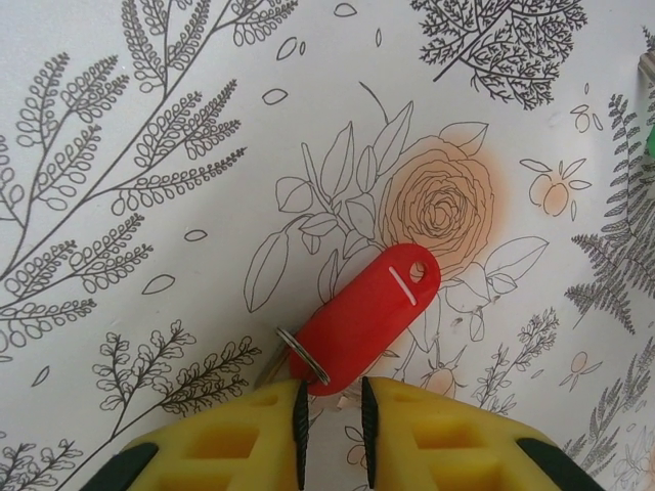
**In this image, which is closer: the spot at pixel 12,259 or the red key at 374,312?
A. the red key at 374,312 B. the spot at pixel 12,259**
B. the spot at pixel 12,259

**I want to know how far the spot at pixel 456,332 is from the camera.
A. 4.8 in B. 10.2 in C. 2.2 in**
A. 4.8 in

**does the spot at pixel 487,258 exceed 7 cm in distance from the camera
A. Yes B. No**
A. Yes

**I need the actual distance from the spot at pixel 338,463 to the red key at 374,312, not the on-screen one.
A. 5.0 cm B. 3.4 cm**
A. 5.0 cm

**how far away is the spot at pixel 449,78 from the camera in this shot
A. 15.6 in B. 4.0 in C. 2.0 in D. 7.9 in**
B. 4.0 in

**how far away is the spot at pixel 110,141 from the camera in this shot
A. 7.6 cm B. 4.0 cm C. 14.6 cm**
A. 7.6 cm

